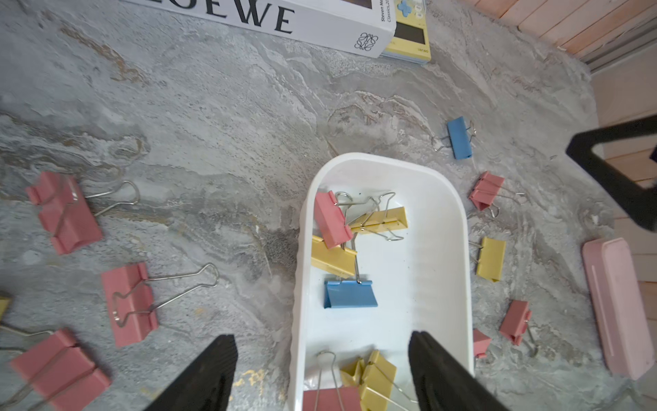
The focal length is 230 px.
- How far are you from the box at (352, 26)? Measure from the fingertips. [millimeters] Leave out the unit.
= 276
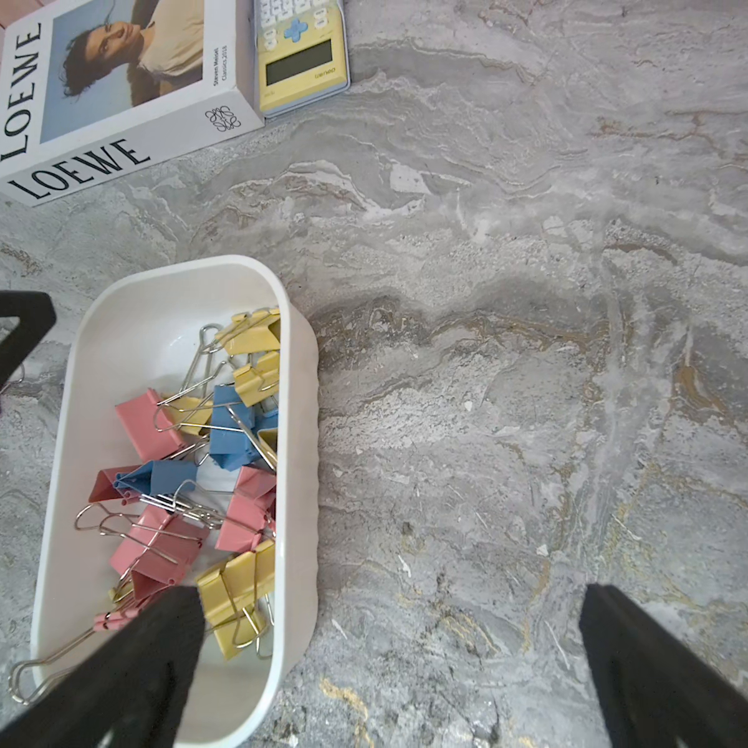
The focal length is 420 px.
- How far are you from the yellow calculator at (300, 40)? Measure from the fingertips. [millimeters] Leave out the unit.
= 407
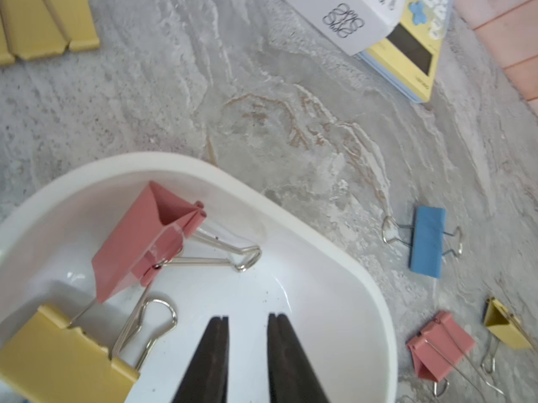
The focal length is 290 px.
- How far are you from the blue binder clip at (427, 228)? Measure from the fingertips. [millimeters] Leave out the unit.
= 186
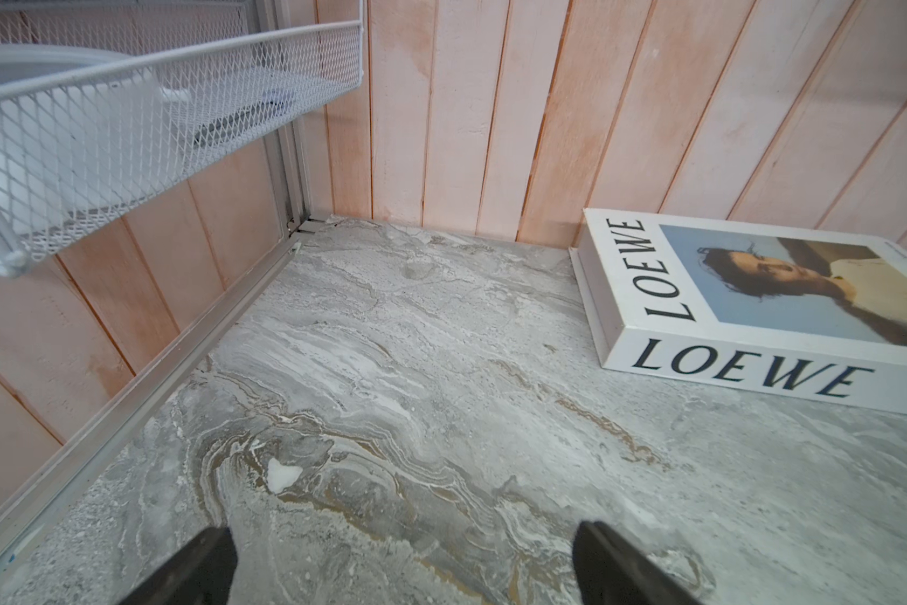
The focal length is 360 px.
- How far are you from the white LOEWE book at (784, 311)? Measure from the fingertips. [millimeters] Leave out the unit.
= 320
